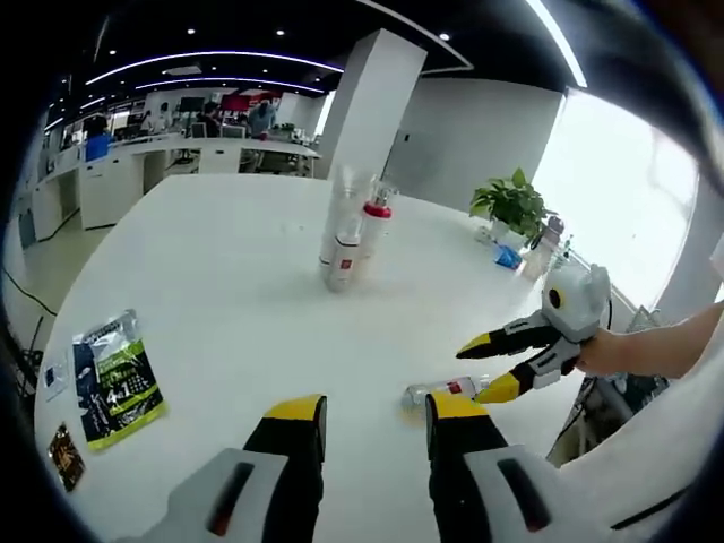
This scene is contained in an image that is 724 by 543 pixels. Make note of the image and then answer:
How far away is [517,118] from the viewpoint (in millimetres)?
1757

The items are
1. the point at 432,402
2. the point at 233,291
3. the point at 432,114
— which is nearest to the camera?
the point at 432,402

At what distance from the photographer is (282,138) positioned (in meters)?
2.85

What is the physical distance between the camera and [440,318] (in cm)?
38.0

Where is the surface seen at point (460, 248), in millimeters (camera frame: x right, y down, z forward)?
(294, -129, 753)

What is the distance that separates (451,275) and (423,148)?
9.973 ft

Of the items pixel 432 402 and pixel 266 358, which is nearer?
pixel 432 402

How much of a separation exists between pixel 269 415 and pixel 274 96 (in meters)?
6.51

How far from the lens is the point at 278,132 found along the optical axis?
2.86 m

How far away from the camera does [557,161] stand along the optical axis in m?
1.57

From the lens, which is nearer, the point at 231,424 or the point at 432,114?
the point at 231,424

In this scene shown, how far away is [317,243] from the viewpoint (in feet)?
1.51

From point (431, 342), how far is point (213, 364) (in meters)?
0.28

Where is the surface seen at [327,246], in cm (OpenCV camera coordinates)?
(-6.5, -5.9, 33.5)

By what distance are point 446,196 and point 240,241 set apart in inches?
110.34

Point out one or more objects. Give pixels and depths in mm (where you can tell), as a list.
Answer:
- small dark packet [63, 453]
- white table [225, 293]: 275 mm
- potted plant [511, 204]: 804 mm
- green sachet [113, 379]

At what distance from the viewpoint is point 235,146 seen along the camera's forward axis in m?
1.58

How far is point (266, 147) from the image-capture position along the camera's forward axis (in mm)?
1882
